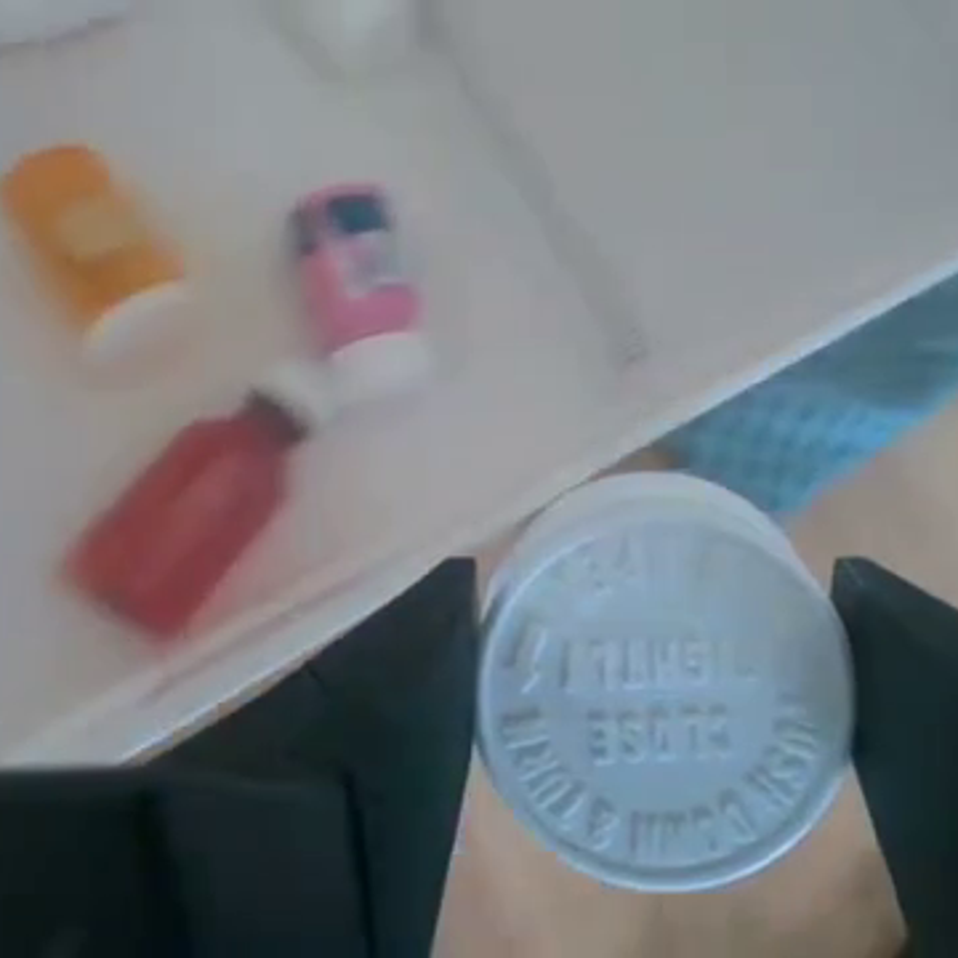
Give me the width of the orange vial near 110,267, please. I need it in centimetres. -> My estimate is 4.0 cm.
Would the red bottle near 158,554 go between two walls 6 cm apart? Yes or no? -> yes
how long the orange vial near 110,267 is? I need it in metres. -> It measures roughly 0.079 m.
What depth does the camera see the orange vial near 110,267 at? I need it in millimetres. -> Looks like 304 mm.
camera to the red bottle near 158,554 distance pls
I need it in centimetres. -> 29.1 cm.
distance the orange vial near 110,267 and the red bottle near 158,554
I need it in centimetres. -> It comes to 10.4 cm.
